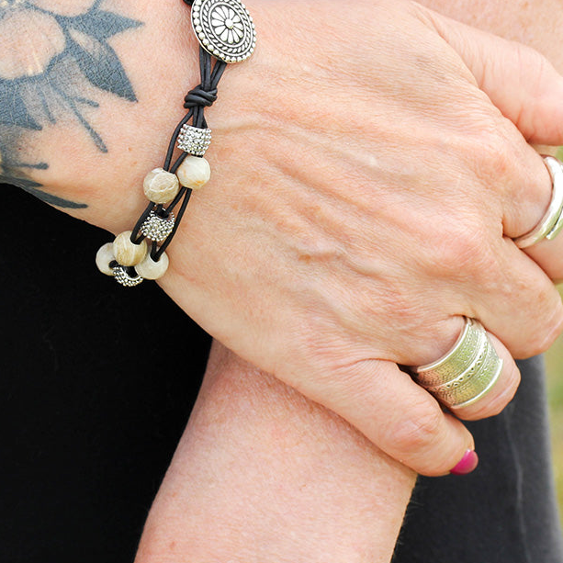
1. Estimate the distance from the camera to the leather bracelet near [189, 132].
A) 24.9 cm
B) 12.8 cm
A)
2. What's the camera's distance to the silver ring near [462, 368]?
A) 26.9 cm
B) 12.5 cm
A)
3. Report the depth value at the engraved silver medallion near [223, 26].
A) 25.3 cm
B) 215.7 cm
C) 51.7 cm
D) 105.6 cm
A)
